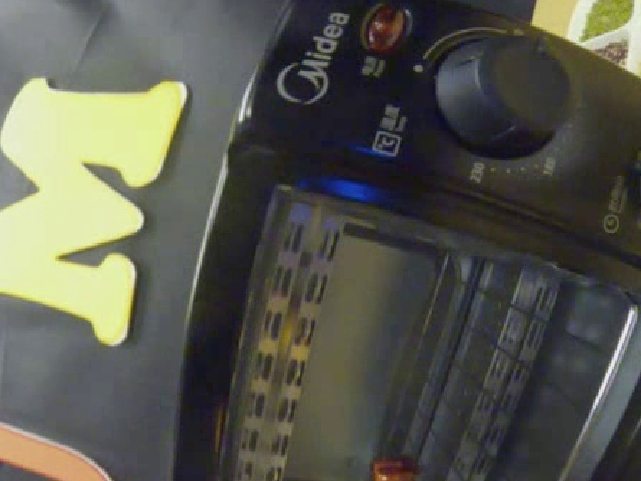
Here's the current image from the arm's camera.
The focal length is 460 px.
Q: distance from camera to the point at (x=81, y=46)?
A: about 571 millimetres
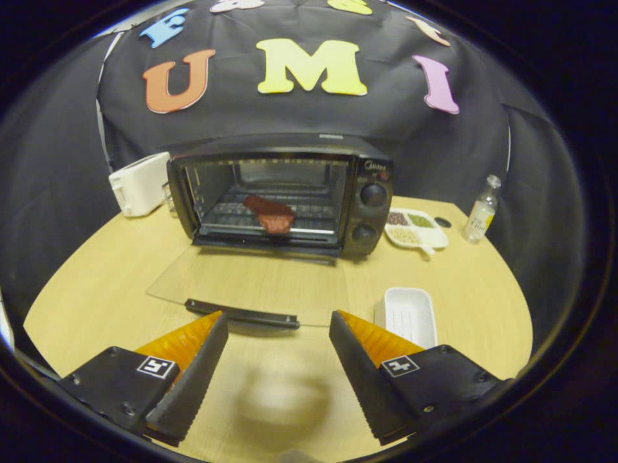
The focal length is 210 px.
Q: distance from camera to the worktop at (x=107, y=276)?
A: about 265 millimetres
